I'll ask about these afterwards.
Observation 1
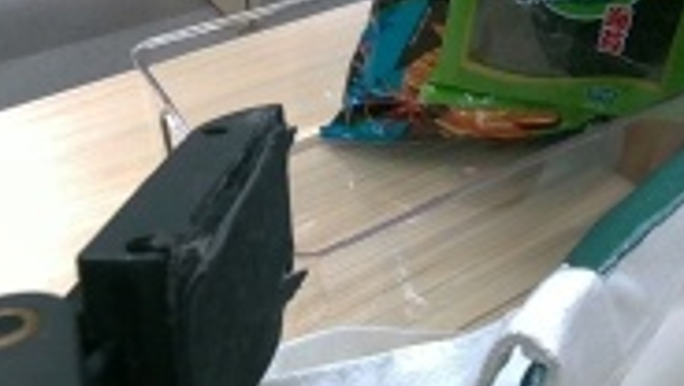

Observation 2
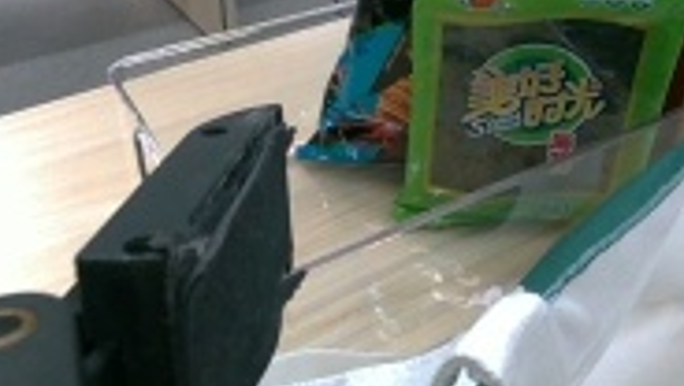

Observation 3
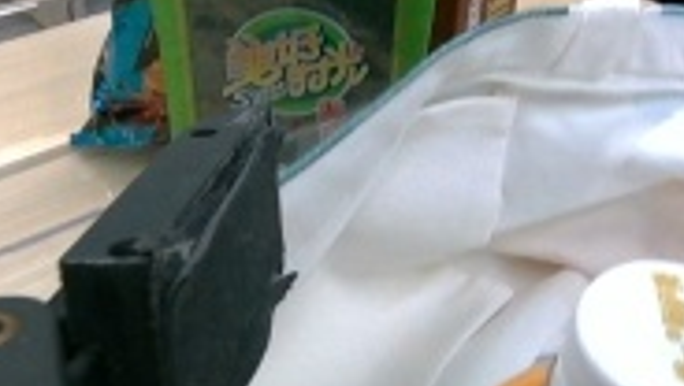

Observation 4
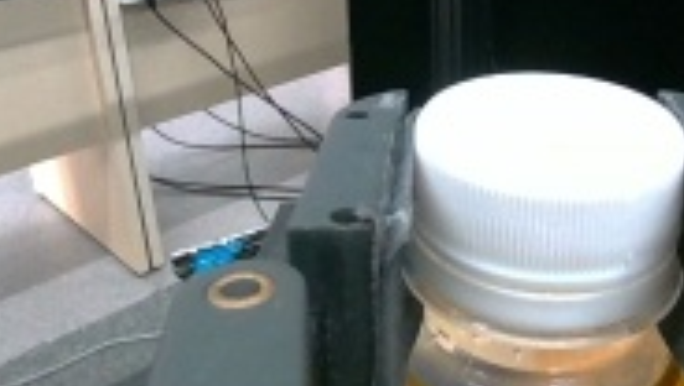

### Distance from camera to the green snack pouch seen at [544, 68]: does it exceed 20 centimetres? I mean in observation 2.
Yep.

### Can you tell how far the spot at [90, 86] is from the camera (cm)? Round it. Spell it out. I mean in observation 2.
One hundred sixty-six centimetres.

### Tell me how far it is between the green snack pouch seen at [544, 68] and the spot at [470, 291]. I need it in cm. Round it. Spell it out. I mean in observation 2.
Ten centimetres.

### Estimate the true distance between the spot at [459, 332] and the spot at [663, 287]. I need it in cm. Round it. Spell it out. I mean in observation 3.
Nineteen centimetres.

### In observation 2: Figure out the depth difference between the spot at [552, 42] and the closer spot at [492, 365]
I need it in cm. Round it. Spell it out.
Fifteen centimetres.

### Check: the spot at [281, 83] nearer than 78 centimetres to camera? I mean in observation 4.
Nope.

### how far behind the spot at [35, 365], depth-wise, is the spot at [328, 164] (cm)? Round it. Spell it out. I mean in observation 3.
Twelve centimetres.

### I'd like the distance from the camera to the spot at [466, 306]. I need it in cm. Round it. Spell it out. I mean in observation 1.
Thirty-three centimetres.

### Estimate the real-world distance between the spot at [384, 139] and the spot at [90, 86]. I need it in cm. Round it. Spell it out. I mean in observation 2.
One hundred thirty-eight centimetres.

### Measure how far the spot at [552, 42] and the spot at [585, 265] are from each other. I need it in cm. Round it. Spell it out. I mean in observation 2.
Fifteen centimetres.

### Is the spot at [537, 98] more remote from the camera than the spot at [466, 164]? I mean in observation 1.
Nope.

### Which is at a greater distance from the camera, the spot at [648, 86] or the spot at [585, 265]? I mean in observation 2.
The spot at [648, 86].

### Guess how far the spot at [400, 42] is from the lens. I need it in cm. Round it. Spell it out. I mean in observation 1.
Thirty-six centimetres.

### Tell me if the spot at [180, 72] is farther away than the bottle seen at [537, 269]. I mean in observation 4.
Yep.

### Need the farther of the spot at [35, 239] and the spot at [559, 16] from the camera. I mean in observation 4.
The spot at [35, 239].

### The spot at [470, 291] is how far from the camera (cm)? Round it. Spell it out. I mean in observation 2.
Thirty-six centimetres.

